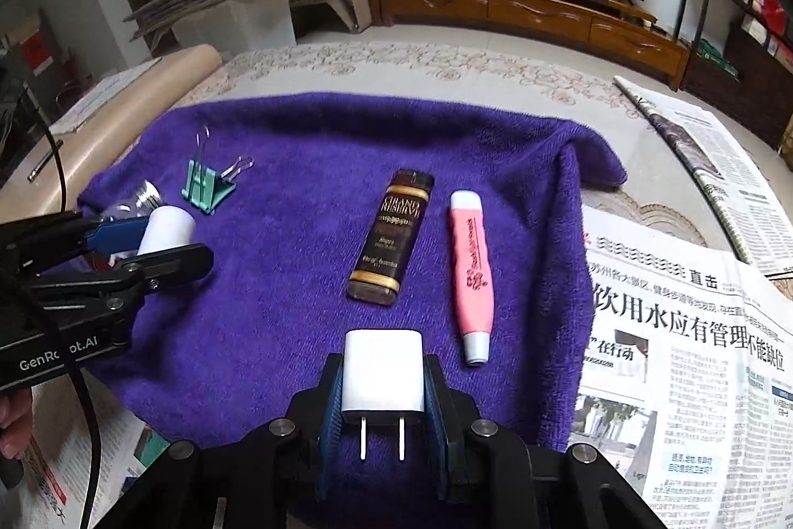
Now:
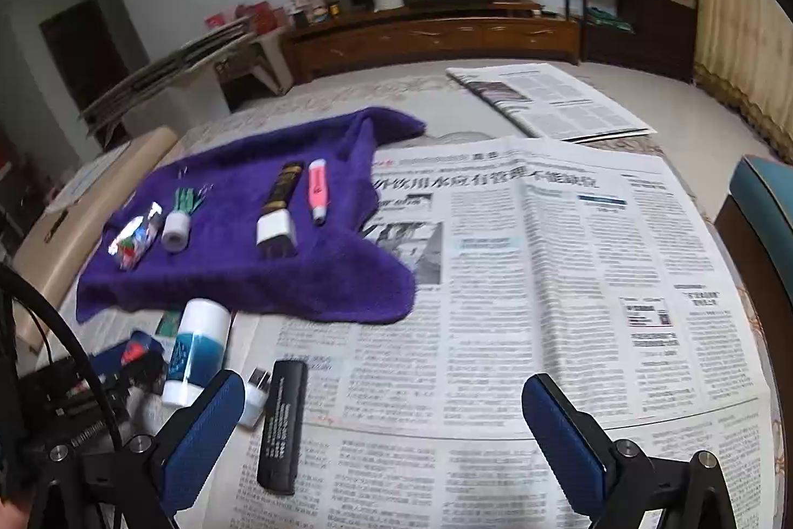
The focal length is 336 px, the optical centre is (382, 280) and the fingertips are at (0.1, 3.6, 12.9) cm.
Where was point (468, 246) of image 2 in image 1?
[675, 466]
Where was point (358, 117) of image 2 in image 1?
[558, 135]
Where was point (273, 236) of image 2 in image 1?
[389, 410]
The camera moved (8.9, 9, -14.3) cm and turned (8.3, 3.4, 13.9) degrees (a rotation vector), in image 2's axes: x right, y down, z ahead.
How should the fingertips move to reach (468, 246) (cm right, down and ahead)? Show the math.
In image 1: (675, 466)
Lens distortion: too large to triangulate
Estimated depth: about 23.2 cm
Right of the camera: about 6.1 cm
Down from the camera: about -2.4 cm
From the fingertips = (right, down, depth) - fingertips = (6.1, -2.4, 23.2) - (0.1, 3.6, 12.9) = (6.0, -6.0, 10.3) cm
Would closing now pinch that exact spot? no
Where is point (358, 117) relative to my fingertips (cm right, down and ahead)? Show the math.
In image 1: (558, 135)
Lens distortion: too large to triangulate
Estimated depth: about 30.7 cm
Right of the camera: about -2.4 cm
Down from the camera: about -16.3 cm
From the fingertips = (right, down, depth) - fingertips = (-2.4, -16.3, 30.7) - (0.1, 3.6, 12.9) = (-2.5, -19.9, 17.8) cm
Would closing now pinch that exact spot? no
